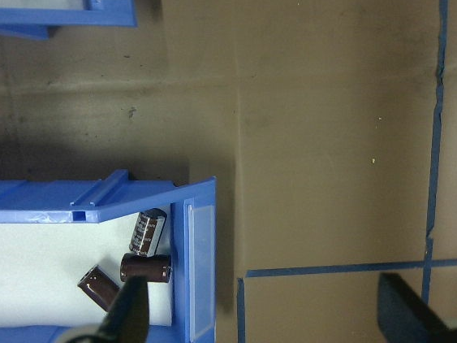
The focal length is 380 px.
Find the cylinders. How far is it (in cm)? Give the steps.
Location: (145, 266)
Opposite edges: (120, 267), (170, 268)
Apparent span = √((170 - 120)² + (268 - 267)²) = 50 px
Actual span ≈ 5.5 cm
Depth = focal length × actual span / apparent span = 380 × 5.5 / 50 = 41.8 cm
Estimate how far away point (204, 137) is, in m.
0.436
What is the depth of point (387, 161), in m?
0.448
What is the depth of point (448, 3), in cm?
41.4
